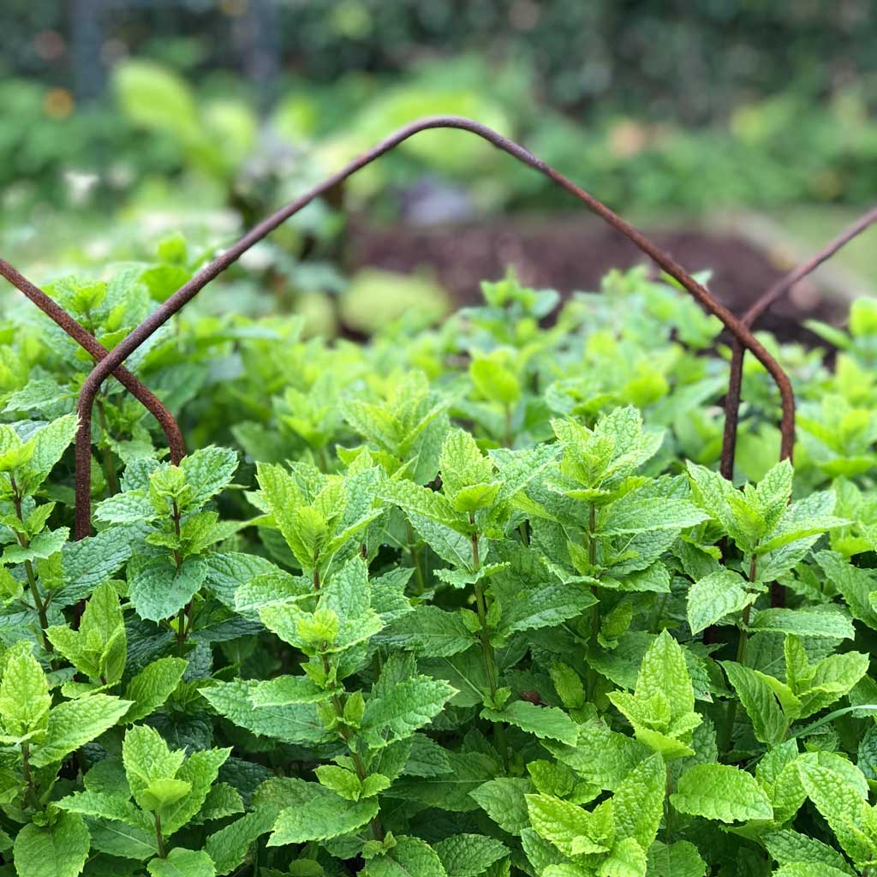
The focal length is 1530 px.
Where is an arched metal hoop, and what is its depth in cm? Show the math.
Position in the image: (343, 174)
Edge pixels: (86, 378), (665, 253)
Apparent size = sqrt((665 - 86)**2 + (378 - 253)**2) = 592 px
True size ~ 24.8 cm
Distance from the camera = focal length * true size / apparent size = 1530 * 24.8 / 592 = 64.1 cm
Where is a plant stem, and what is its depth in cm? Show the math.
Position in the image: (486, 645)
Edge pixels: (469, 513), (506, 769)
Apparent size = sqrt((506 - 469)**2 + (769 - 513)**2) = 259 px
True size ~ 10.0 cm
Distance from the camera = focal length * true size / apparent size = 1530 * 10.0 / 259 = 59.1 cm
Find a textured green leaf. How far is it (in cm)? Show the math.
Position in the image: (265, 717)
Edge pixels: (199, 690), (330, 737)
Apparent size = sqrt((330 - 199)**2 + (737 - 690)**2) = 139 px
True size ~ 5.0 cm
Distance from the camera = focal length * true size / apparent size = 1530 * 5.0 / 139 = 55.0 cm
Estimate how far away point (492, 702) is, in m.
0.59
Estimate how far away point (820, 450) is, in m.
0.75
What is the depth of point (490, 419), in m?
0.76
